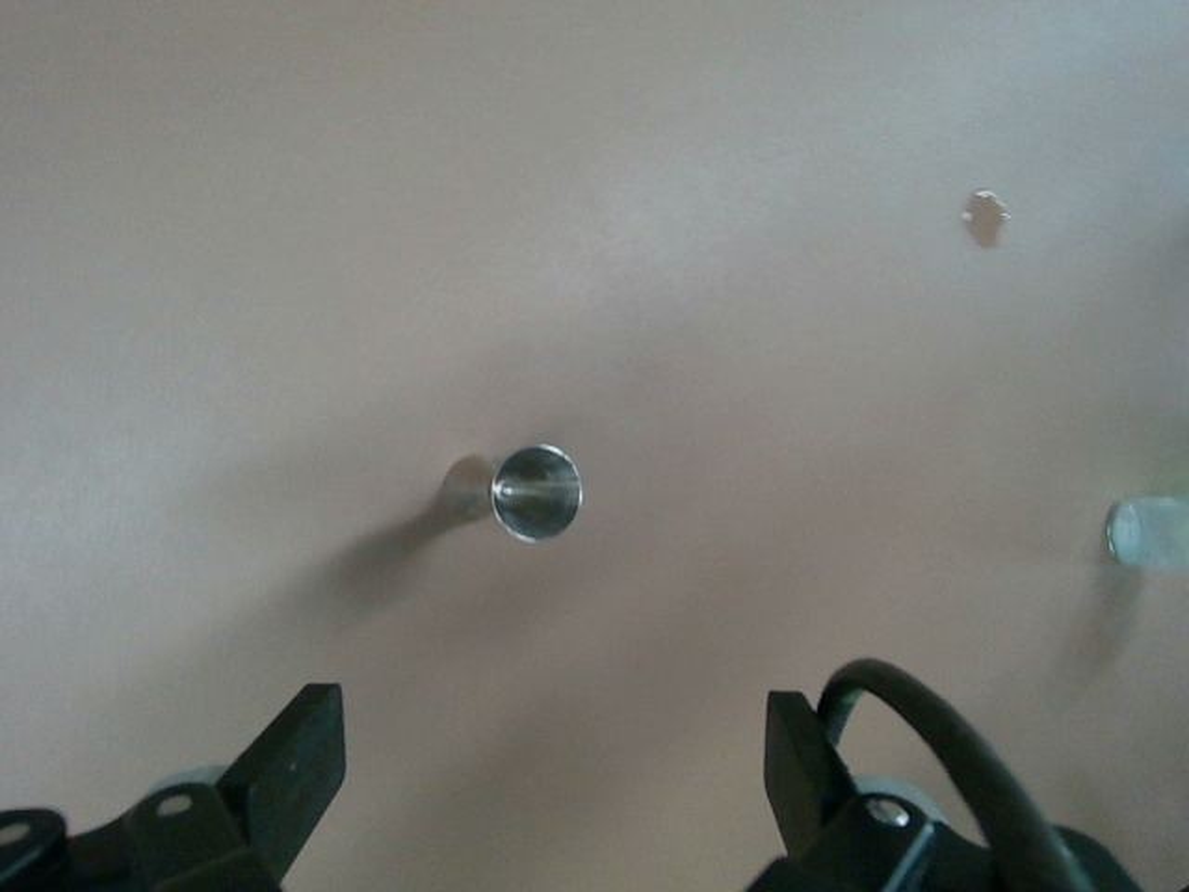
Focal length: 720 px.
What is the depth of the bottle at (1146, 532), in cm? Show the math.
Actual size ≈ 7.3 cm
Edges: (1146, 497), (1146, 567)
Apparent size = 567 - 497 = 70 px
Depth = focal length × actual size / apparent size = 720 × 7.3 / 70 = 75.1 cm
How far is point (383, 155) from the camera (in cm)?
44.5
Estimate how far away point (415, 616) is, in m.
0.446
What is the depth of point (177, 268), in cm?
39.5
